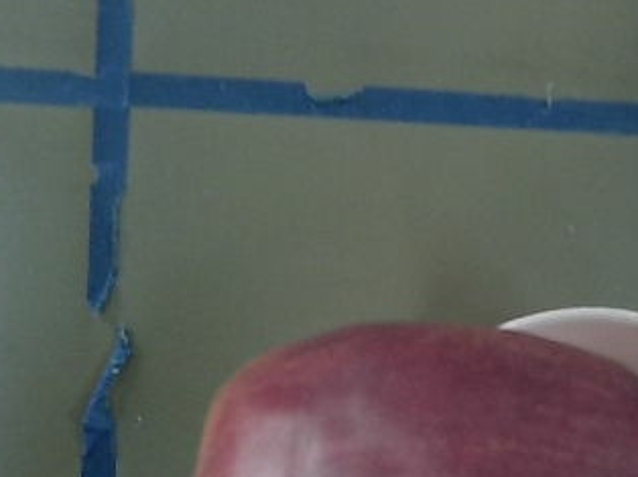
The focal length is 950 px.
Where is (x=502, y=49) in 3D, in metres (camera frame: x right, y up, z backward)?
(0.054, 0.055, -0.282)

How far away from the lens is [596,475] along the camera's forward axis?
115 mm

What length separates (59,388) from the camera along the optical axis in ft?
0.89

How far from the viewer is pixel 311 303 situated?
278 millimetres

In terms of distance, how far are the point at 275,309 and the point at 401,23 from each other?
90 millimetres

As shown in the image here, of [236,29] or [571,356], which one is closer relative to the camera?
[571,356]

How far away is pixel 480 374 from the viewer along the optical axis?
0.411ft

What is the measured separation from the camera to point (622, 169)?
285 mm

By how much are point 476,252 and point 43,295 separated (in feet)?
0.41

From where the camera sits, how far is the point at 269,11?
277 millimetres

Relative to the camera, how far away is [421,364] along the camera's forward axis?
0.13 meters

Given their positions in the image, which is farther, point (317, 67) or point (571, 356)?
point (317, 67)

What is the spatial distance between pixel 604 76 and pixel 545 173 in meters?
0.03

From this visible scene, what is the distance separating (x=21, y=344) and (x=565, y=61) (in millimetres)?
178

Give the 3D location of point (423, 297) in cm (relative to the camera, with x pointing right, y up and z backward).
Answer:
(3.1, -1.7, -28.0)

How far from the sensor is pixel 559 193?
0.930 ft

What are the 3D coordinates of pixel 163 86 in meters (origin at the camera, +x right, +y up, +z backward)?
(-0.044, 0.043, -0.275)

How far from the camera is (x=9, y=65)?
0.888ft

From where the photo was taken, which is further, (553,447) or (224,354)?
(224,354)

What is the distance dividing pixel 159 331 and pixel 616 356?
127mm

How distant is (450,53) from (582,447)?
7.18 inches
